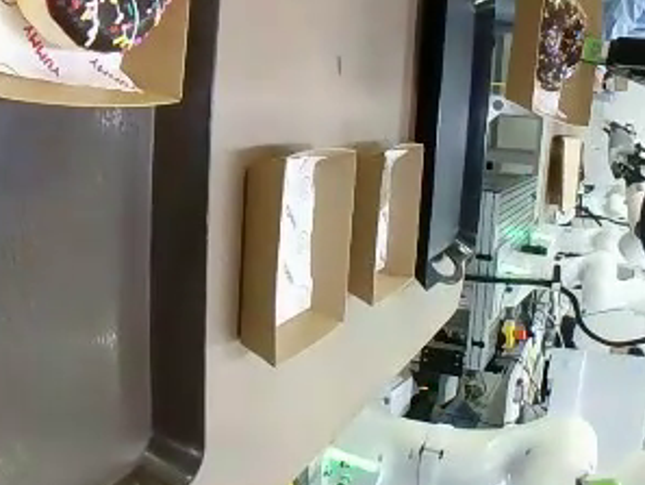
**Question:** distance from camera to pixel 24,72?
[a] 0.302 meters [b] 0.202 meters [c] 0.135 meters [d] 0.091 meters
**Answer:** a

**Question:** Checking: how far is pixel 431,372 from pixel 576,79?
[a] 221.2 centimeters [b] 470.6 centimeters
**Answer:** a

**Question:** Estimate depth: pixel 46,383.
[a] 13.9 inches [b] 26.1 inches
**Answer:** a

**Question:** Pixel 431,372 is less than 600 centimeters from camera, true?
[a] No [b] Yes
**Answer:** b

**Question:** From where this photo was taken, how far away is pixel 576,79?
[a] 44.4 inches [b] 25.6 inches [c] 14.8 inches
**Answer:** b

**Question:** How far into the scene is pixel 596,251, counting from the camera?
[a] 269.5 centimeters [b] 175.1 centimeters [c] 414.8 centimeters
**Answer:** a

